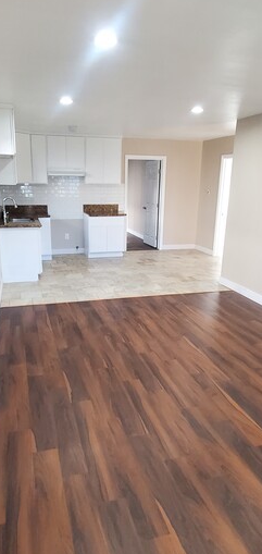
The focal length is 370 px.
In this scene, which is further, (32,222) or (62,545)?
(32,222)

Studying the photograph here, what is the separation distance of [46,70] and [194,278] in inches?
155

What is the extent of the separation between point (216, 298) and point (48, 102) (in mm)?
3205

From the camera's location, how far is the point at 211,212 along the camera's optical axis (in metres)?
7.74

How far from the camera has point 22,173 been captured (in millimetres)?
6493

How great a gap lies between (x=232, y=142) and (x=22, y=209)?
4.17 m

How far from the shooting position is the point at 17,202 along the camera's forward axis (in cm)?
708

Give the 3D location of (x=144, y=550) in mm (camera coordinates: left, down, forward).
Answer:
(-54, 1169, 1540)

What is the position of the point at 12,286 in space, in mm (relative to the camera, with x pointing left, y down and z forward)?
(1736, 147, 5286)

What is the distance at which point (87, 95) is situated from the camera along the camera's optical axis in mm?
3729

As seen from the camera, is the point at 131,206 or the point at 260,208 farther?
the point at 131,206

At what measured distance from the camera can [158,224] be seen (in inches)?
321

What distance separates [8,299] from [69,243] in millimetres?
3099

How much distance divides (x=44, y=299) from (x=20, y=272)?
0.93m

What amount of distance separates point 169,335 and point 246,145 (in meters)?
2.84

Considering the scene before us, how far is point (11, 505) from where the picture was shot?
1733 mm

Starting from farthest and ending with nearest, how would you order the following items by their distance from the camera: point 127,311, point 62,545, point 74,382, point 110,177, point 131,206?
point 131,206 → point 110,177 → point 127,311 → point 74,382 → point 62,545

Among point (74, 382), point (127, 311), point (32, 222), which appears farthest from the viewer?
point (32, 222)

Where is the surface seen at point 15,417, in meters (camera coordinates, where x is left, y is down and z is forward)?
(0.77, 0.94, 2.39)

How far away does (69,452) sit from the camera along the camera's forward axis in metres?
2.10

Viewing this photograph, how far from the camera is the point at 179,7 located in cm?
180

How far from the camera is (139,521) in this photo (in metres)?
1.67

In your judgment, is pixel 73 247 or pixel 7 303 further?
pixel 73 247
